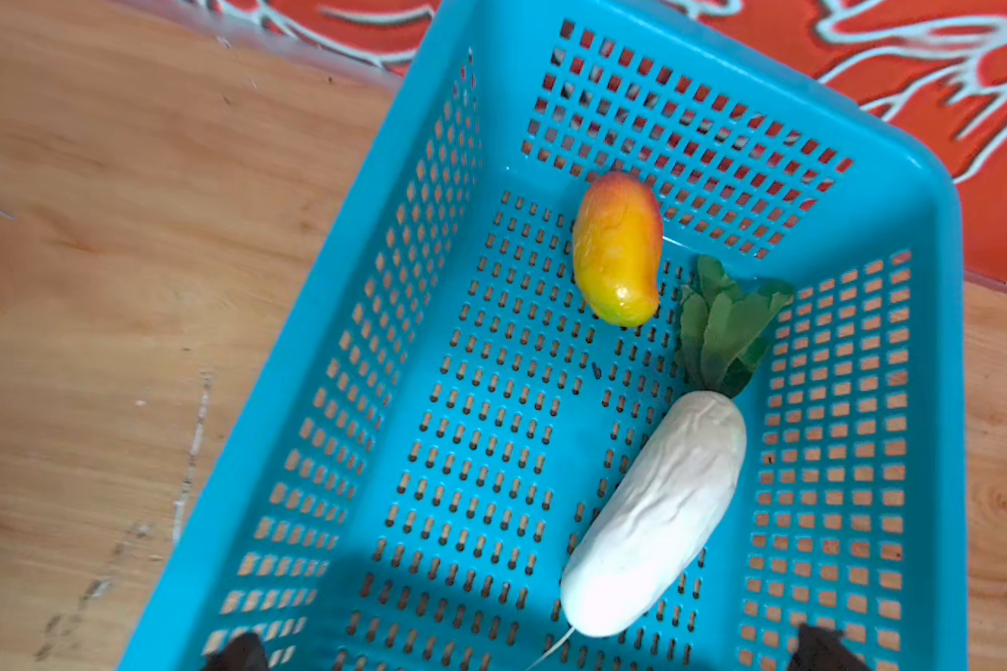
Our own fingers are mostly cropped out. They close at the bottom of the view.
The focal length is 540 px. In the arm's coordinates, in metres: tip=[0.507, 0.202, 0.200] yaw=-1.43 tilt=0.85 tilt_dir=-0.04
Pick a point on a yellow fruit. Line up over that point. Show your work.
Yellow fruit: at (615, 236)
Spot straight below the gripper: (450, 602)
Error right in the image ≈ 0.075 m
Error up in the image ≈ 0.168 m
Image right, in the arm's axes = (cos(yaw), sin(yaw)) = (cos(-1.43), sin(-1.43)) = (0.140, -0.990)
Image up, in the arm's axes = (-sin(yaw), cos(yaw)) = (0.990, 0.140)
Move = error right × image right + error up × image up = 0.075 × (0.140, -0.990) + 0.168 × (0.990, 0.140) = (0.177, -0.051) m
Target = tip + move = (0.507, 0.202) + (0.177, -0.051) = (0.684, 0.151) m
Distance to move = √(0.177² + (-0.051)²) = 0.184 m
Lined up already (within 0.02 m)? 0.184 ≥ 0.02, so no
